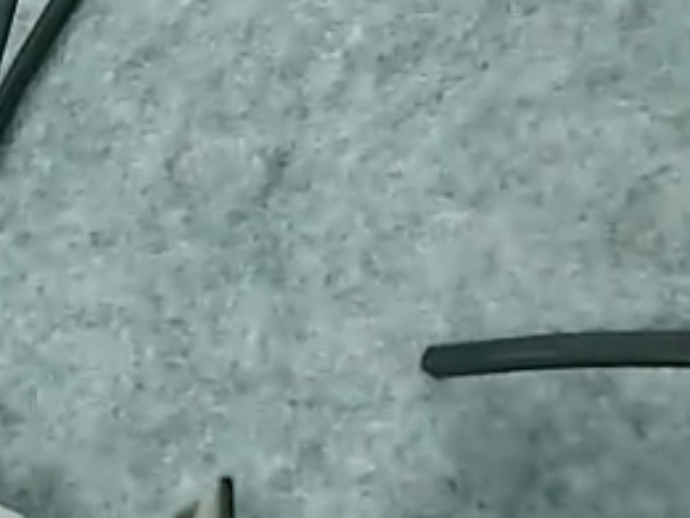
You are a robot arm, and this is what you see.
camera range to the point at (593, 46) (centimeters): 18.1
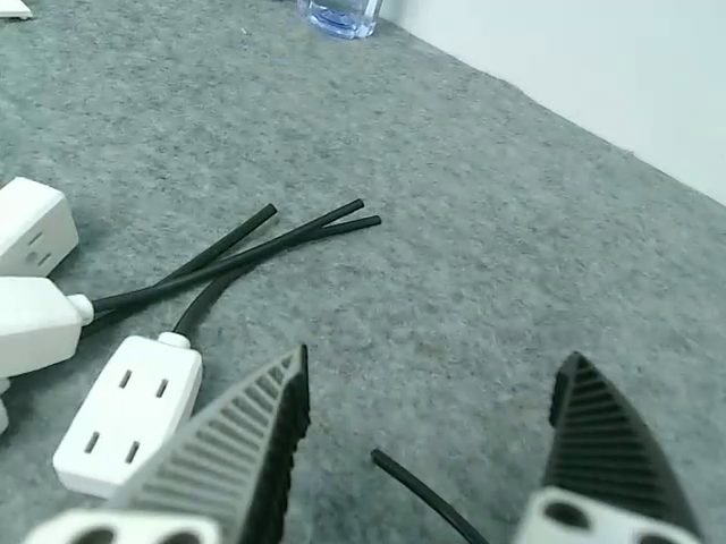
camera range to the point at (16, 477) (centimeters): 15.3
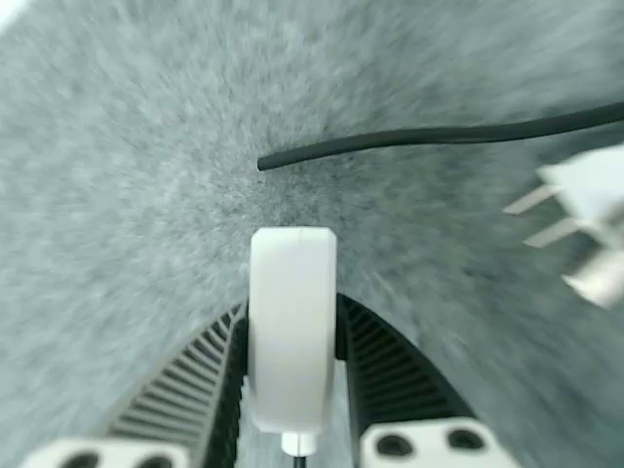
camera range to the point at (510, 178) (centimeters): 14.8
